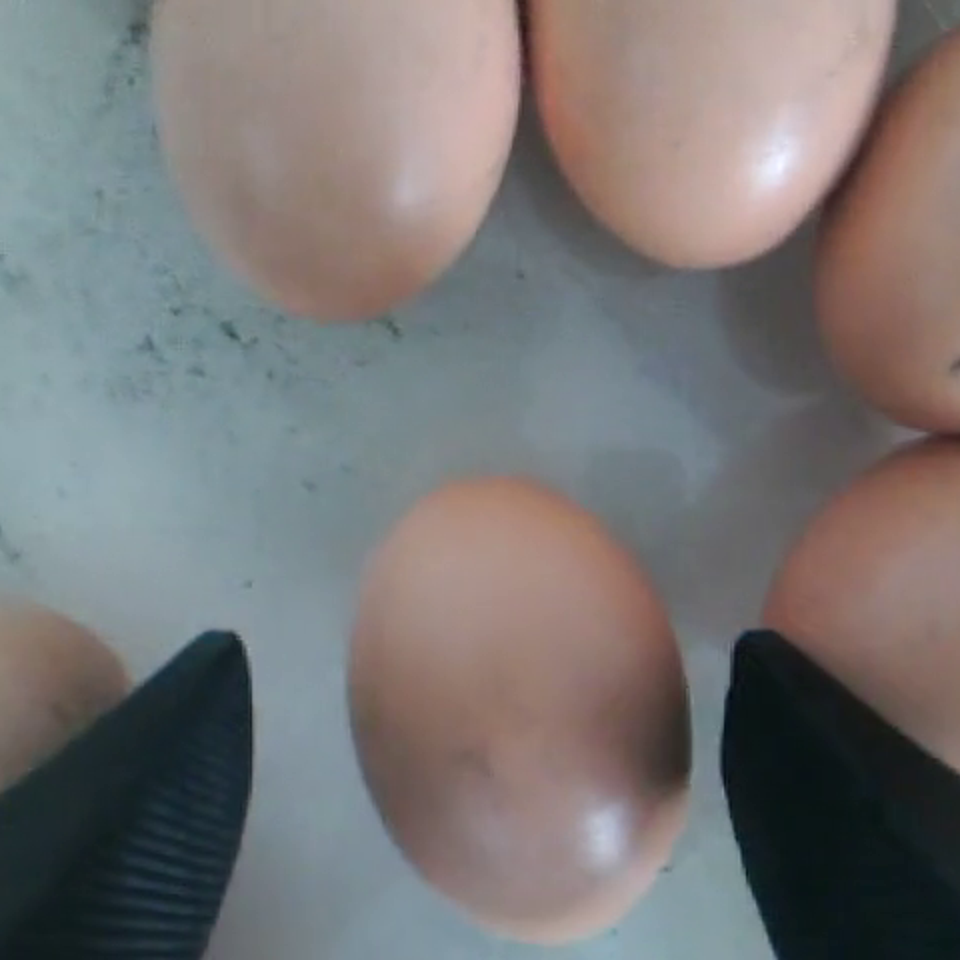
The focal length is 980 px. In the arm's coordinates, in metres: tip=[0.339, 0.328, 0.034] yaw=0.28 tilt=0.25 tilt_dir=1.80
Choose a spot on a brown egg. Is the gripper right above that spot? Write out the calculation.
Brown egg: at (519, 681)
Where the gripper would land: (500, 700)
Gap right in the picture ~ 0.002 m
Gap up in the picture ~ 0.006 m
Picture right, in the arm's axes = (cos(yaw), sin(yaw)) = (cos(0.28), sin(0.28)) = (0.961, 0.276)
Picture up, in the arm's axes = (-sin(yaw), cos(yaw)) = (-0.276, 0.961)
Move = gap right * picture right + gap up * picture up = 0.002 * (0.961, 0.276) + 0.006 * (-0.276, 0.961) = (0.000, 0.006) m
New position = tip + move = (0.339, 0.328) + (0.000, 0.006) = (0.339, 0.334) m
Distance to move = sqrt(0.000**2 + 0.006**2) = 0.006 m
Lined up (within 0.02 m)? 0.006 < 0.02, so yes
